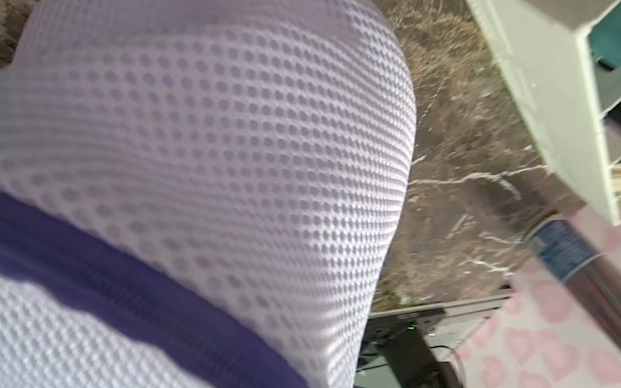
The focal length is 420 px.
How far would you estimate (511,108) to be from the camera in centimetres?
35.9

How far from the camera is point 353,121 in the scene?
12.1 centimetres

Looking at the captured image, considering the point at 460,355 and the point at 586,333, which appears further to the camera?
the point at 460,355

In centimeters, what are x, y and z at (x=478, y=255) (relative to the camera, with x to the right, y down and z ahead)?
(22.4, 7.6, 56.6)

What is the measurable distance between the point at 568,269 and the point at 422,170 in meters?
0.338

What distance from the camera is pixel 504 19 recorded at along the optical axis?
8.92 inches

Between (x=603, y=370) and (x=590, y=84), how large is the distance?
0.681 m

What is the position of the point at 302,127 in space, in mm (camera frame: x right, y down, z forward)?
(-2, -16, 108)

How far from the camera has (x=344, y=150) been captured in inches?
4.60

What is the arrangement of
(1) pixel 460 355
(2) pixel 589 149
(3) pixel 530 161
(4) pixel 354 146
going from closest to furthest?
(4) pixel 354 146 < (2) pixel 589 149 < (3) pixel 530 161 < (1) pixel 460 355

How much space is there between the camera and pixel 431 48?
0.268 meters

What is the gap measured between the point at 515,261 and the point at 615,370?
0.241 m

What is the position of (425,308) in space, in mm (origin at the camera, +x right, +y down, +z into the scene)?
(167, 156, 620)

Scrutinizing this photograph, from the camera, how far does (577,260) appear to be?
0.558m

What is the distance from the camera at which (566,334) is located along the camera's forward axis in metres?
0.744

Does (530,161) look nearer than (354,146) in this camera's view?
No

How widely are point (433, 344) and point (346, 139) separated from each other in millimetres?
722

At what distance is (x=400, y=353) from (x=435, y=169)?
304 mm

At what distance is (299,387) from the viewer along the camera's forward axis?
0.086m

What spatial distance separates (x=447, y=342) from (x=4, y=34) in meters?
0.797

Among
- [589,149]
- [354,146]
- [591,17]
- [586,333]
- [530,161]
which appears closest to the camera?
[354,146]

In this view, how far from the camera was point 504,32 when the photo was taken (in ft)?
0.804

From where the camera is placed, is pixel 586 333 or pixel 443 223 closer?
pixel 443 223
